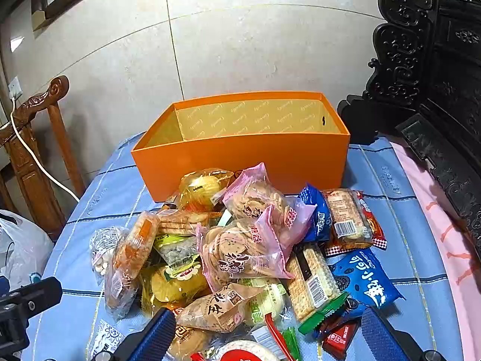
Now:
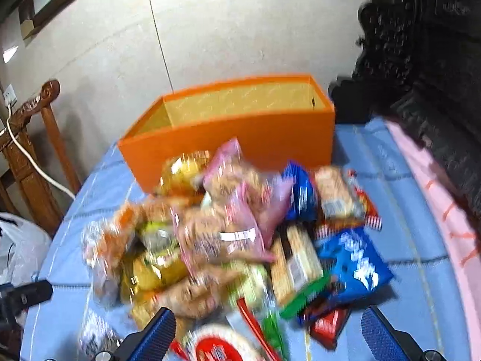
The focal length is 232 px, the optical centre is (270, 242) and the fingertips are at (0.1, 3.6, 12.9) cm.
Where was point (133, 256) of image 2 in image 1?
[152, 269]
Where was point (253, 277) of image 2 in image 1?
[272, 293]
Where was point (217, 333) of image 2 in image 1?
[244, 347]
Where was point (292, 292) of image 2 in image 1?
[312, 309]
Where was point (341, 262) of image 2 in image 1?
[353, 281]
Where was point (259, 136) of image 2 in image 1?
[274, 154]
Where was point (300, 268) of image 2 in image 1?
[320, 287]
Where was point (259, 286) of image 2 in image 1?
[279, 302]
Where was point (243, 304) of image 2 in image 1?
[270, 321]
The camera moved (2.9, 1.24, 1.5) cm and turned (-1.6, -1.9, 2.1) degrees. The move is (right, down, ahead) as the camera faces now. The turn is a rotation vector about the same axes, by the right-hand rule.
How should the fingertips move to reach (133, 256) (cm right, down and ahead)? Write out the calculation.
Same point in image 1: (152, 269)
Lens distortion: too large to triangulate
Depth ≈ 23.0 cm
Right of the camera ≈ -15.6 cm
Down from the camera ≈ 1.6 cm
Offset = (right, down, depth) - fingertips = (-15.6, 1.6, 23.0) - (0.1, 3.6, 12.9) = (-15.7, -2.0, 10.1) cm
Between the fingers? no
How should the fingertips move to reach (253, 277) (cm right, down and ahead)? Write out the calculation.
Same point in image 1: (272, 293)
Lens distortion: small
Corrected for the turn = (272, 293) rotated by (1.6, 1.9, -2.1) degrees = (281, 286)
Shift in x = 281 - 253 = 28 px
Pixels from centre = 281 - 270 = 11 px
Depth = (focal length × move right - pixels from centre × move ahead) / shift = (232 × 2.9 - 11 × 1.5) / 28 = (672.8 - 16.5) / 28 = 656.3 / 28 = 23.4 cm
Right of the camera = (x - centre x) × depth / focal length = (253 - 270) × 23.4 / 232 = -1.7 cm
Down from the camera = (y - centre y) × depth / focal length = (277 - 242) × 23.4 / 232 = 3.5 cm
Offset = (right, down, depth) - fingertips = (-1.7, 3.5, 23.4) - (0.1, 3.6, 12.9) = (-1.8, -0.1, 10.5) cm
Between the fingers? no
